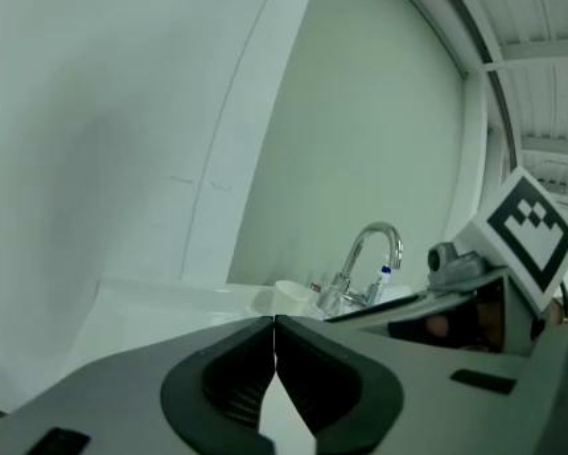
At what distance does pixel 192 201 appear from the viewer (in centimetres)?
33.5

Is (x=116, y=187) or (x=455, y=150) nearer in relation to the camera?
(x=116, y=187)

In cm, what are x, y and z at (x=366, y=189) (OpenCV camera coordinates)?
(32.1, -14.6, 74.0)

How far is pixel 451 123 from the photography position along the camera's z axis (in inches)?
41.45

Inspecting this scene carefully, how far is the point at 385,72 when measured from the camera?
683 mm

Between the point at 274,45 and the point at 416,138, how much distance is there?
0.87 metres

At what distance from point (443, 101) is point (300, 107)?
115.8cm

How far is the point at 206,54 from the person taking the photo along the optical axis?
28.1 centimetres

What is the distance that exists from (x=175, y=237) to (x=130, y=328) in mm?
172

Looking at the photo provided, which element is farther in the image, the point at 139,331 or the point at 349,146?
the point at 349,146

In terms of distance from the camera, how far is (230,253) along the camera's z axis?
38.8 centimetres

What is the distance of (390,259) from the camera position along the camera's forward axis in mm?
340

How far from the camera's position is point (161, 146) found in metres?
0.29

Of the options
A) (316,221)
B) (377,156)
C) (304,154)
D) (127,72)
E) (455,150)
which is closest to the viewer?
(127,72)

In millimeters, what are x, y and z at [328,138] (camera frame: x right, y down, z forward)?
(146, -291, 613)

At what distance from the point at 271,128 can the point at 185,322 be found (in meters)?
0.51

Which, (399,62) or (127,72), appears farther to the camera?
(399,62)

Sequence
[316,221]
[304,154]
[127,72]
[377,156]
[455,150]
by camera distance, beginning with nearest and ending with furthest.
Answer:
1. [127,72]
2. [304,154]
3. [316,221]
4. [377,156]
5. [455,150]

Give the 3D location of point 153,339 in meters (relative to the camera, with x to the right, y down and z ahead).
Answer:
(-0.196, 0.172, 0.246)

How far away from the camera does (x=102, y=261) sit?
0.28 m

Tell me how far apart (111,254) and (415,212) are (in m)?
1.22

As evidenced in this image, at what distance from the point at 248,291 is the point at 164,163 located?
295 mm

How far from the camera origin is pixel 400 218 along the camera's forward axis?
2.946 ft
